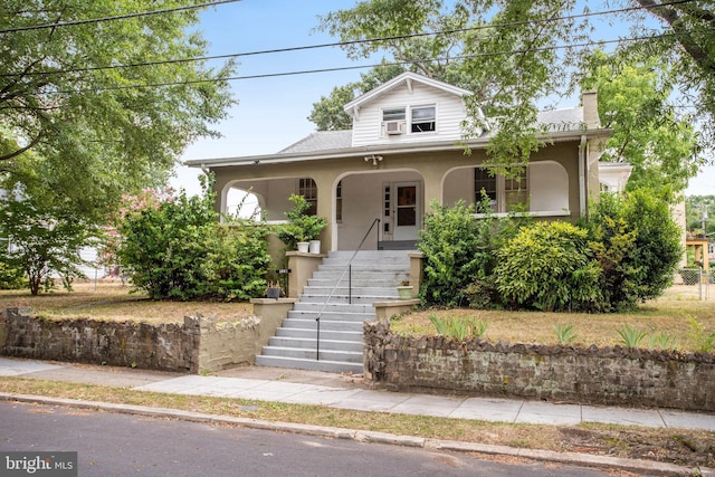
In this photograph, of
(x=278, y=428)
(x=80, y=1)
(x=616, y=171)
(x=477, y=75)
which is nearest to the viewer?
(x=278, y=428)

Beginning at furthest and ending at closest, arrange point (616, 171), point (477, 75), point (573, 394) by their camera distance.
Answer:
point (616, 171), point (477, 75), point (573, 394)

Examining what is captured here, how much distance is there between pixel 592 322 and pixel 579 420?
414 centimetres

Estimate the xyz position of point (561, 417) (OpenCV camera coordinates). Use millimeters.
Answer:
(2539, 2226, 7086)

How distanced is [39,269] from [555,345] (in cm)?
1627

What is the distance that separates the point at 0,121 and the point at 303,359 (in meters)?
13.1

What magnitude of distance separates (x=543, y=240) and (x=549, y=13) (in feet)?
16.0

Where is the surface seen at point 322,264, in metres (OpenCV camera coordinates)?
(-0.95, 0.69, 15.34)

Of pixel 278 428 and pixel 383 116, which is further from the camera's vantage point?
pixel 383 116

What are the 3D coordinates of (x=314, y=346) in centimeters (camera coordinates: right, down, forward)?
(-84, 213, 1116)

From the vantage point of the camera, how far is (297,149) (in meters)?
20.7

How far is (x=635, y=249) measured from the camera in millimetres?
12258

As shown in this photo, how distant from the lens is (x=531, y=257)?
12.2m

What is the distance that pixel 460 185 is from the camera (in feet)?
59.6

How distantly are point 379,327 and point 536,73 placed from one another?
16.9 feet

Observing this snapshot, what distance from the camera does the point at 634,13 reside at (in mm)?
8555

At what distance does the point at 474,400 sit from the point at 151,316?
7.37 metres

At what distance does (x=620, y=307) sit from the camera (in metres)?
12.2

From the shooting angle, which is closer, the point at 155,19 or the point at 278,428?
the point at 278,428

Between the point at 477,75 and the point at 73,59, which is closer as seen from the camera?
the point at 477,75

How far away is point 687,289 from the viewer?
2217 centimetres

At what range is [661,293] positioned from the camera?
12672 millimetres

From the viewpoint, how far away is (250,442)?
6039 mm
